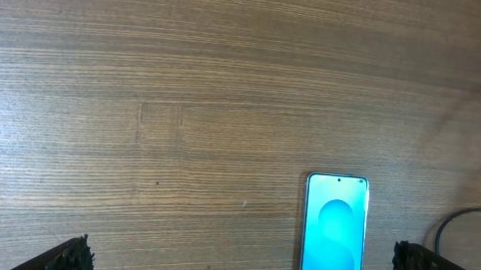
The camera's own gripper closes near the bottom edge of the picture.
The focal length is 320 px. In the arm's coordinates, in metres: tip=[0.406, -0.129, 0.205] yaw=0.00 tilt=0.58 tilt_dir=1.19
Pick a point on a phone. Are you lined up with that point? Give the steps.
Phone: pixel (335, 207)
Where the gripper would land: (191, 196)
Offset right in the picture ~ 0.148 m
Offset up in the picture ~ -0.012 m
Picture right, in the arm's axes = (cos(yaw), sin(yaw)) = (cos(0.00), sin(0.00)) = (1.000, 0.000)
Picture up, in the arm's axes = (-sin(yaw), cos(yaw)) = (0.000, 1.000)
Move = offset right * picture right + offset up * picture up = 0.148 * (1.000, 0.000) + (-0.012) * (0.000, 1.000) = (0.148, -0.012) m
New position = tip + move = (0.406, -0.129) + (0.148, -0.012) = (0.554, -0.141) m
Length of the move = sqrt(0.148**2 + (-0.012)**2) = 0.148 m
Lined up (within 0.02 m)? 0.148 >= 0.02, so no
